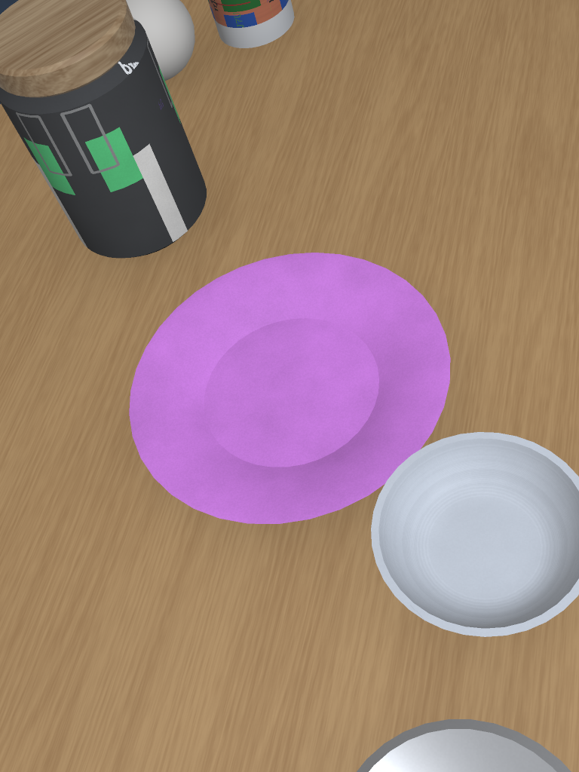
### Quick check: how far is pixel (53,287) from the bowl at pixel (480,534), in cm?
27.1 centimeters

### Find the depth of the plate at pixel (289,387). [cm]
41.4 centimeters

### Depth ordering question: the jar at pixel (99,123) in front of the bowl at pixel (480,534) relative to the camera?
No

### How much distance separates the camera from pixel (130,532), in cm?
39.3 centimeters

